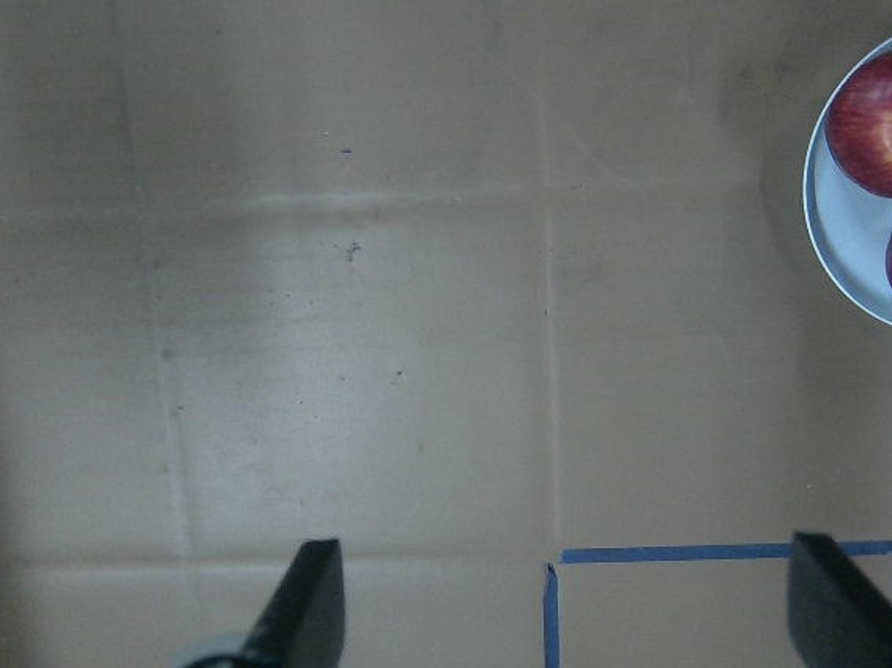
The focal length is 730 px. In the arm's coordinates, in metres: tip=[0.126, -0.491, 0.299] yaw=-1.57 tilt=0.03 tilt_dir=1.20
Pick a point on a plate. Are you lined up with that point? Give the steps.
Plate: at (848, 219)
Where the gripper would land: (543, 339)
Error right in the picture ≈ 0.181 m
Error up in the picture ≈ 0.069 m
Picture right, in the arm's axes = (cos(yaw), sin(yaw)) = (cos(-1.57), sin(-1.57)) = (0.001, -1.000)
Picture up, in the arm's axes = (-sin(yaw), cos(yaw)) = (1.000, 0.001)
Move = error right × picture right + error up × picture up = 0.181 × (0.001, -1.000) + 0.069 × (1.000, 0.001) = (0.069, -0.181) m
Target = tip + move = (0.126, -0.491) + (0.069, -0.181) = (0.195, -0.672) m
Distance to move = √(0.069² + (-0.181)²) = 0.194 m
Lined up (within 0.02 m)? 0.194 ≥ 0.02, so no
